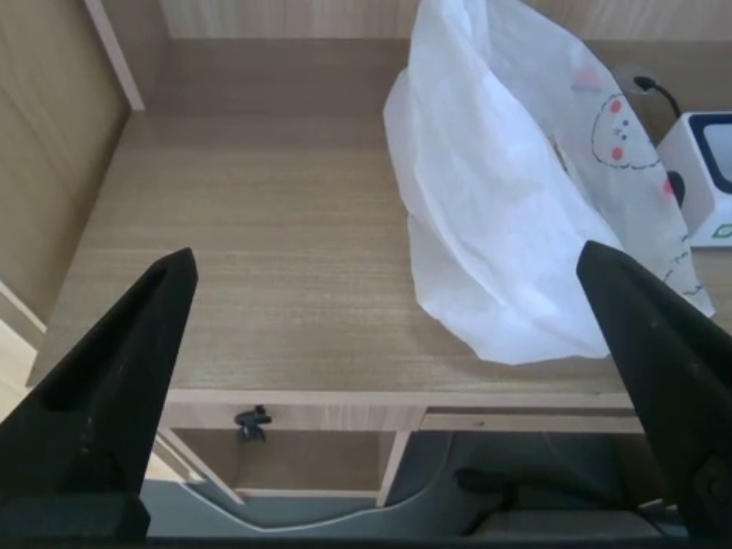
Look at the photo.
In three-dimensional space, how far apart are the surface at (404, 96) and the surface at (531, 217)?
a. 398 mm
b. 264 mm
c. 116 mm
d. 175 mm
d

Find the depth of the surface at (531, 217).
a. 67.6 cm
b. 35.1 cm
b

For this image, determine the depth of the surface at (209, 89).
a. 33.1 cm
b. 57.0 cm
b

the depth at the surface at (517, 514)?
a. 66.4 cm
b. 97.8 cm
b

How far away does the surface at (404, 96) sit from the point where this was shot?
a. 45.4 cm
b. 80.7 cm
a

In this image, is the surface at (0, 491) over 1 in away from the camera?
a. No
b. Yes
b

